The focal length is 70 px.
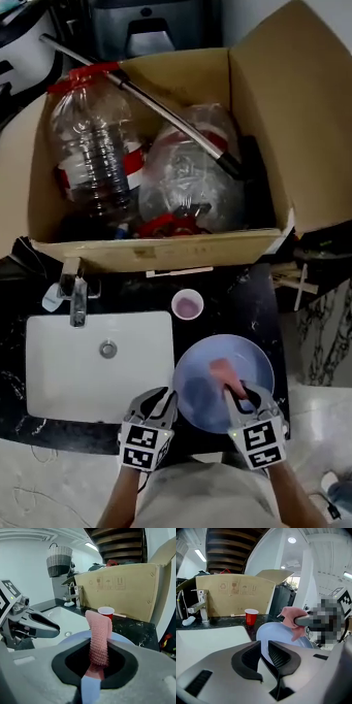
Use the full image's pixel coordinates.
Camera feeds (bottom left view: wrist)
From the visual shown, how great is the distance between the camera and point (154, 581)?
0.17 metres

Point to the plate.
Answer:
[88, 690]

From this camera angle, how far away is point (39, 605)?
0.66m

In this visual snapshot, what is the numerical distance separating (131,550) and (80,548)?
2306 millimetres

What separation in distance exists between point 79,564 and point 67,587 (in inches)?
101.99

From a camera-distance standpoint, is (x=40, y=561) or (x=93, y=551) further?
(x=93, y=551)

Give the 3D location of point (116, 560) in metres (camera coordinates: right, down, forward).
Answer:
(0.900, -1.799, 1.615)

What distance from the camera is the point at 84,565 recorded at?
2.72 meters

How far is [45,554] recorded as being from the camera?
146.6 centimetres

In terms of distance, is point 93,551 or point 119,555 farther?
point 93,551

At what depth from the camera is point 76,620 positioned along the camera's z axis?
1.601 ft

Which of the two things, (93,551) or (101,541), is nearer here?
(101,541)

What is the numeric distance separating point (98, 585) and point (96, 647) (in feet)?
1.17

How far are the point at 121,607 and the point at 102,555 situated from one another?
7.423 ft

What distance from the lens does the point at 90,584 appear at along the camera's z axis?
1.308ft

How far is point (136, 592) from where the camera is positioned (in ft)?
0.82

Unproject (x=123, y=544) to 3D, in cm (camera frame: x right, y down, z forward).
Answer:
(84.3, -178.9, 100.4)

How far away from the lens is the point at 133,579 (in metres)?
0.22

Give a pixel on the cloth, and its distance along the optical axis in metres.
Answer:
[99,635], 0.088 metres
